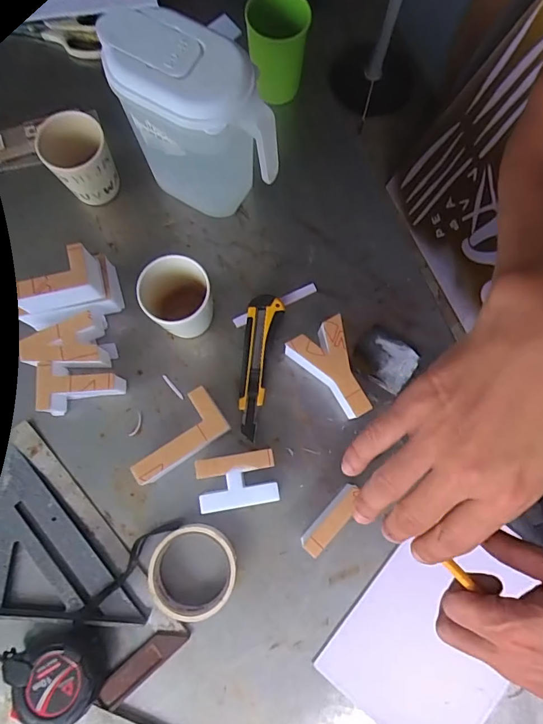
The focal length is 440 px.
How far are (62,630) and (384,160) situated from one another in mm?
1306

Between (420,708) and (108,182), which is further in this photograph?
(108,182)

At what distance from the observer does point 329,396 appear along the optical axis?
0.511 m

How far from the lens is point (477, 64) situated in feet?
3.144

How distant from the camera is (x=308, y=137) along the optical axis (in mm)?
1334

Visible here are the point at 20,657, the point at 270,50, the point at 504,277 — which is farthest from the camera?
the point at 270,50

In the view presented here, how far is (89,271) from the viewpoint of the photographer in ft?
1.532

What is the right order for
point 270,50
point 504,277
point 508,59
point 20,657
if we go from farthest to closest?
point 508,59
point 270,50
point 20,657
point 504,277

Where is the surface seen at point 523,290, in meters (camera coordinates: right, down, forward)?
(0.120, -0.034, 0.208)

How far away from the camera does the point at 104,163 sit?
509 millimetres

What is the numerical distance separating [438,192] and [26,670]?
1.288 m

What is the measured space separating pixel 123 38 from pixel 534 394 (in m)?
0.440

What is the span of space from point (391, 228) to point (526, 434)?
4.076 feet

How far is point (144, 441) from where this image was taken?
505mm

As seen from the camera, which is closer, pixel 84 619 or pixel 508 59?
pixel 84 619

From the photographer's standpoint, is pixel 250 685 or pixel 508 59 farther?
pixel 508 59

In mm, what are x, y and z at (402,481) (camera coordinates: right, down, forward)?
(72, 65, 239)

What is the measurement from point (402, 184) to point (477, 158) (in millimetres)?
255

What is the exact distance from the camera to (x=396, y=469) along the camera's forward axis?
0.785 feet

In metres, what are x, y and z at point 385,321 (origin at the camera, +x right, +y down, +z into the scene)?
(0.138, -0.048, 0.527)

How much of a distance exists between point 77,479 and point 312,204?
1.203 m

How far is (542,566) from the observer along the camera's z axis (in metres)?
0.281

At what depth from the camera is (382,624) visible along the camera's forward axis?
463mm
